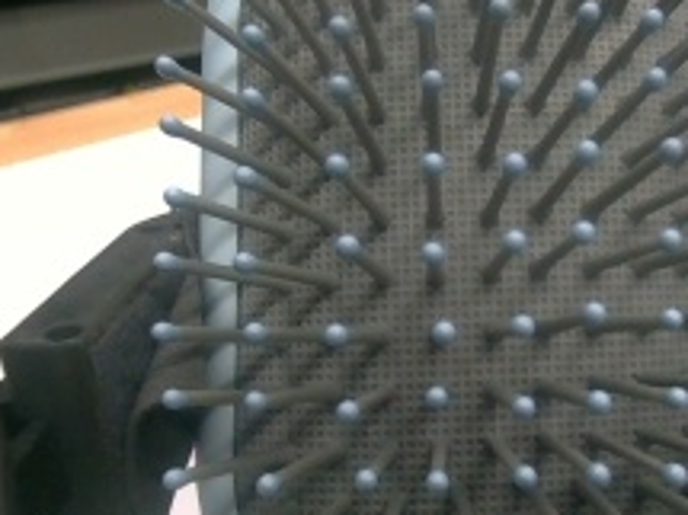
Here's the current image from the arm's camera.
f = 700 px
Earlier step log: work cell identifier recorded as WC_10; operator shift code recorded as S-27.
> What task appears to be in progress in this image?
The gripper appears to be handling or approaching a hairbrush, although the exact task is not clear.
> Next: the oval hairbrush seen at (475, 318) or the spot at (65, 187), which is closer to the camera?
oval hairbrush seen at (475, 318)
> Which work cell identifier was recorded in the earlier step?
WC_10
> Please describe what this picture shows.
The picture shows a close view of a hairbrush with a dark grey pad, dark bristles with pale blue rounded tips and a light blue rim, with a black gripper-like part at the left edge.
